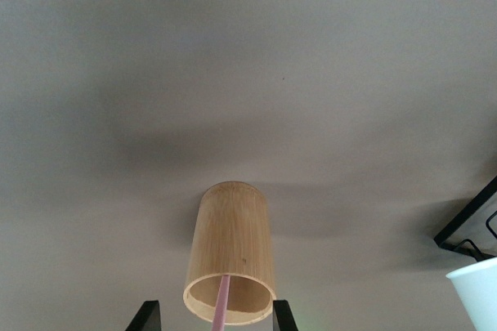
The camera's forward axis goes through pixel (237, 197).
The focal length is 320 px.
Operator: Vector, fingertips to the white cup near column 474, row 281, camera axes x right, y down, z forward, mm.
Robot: (234, 20, 131)
